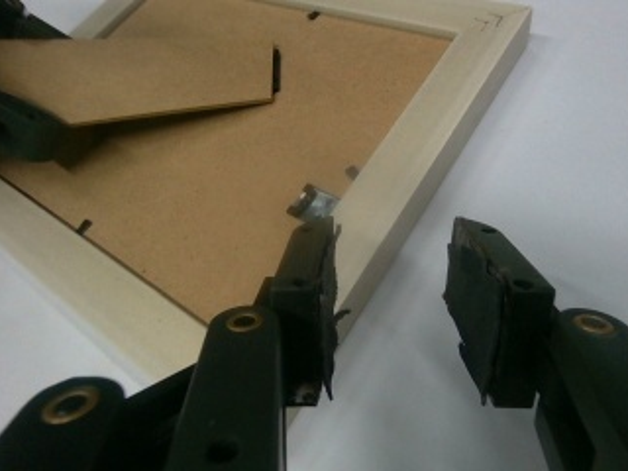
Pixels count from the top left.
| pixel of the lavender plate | No lavender plate in this image. |
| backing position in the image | <132, 79> |
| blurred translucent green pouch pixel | Not in this picture. |
